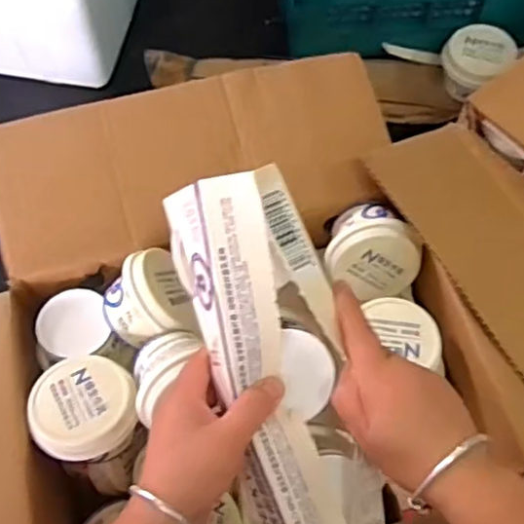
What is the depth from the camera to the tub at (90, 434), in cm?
55.9
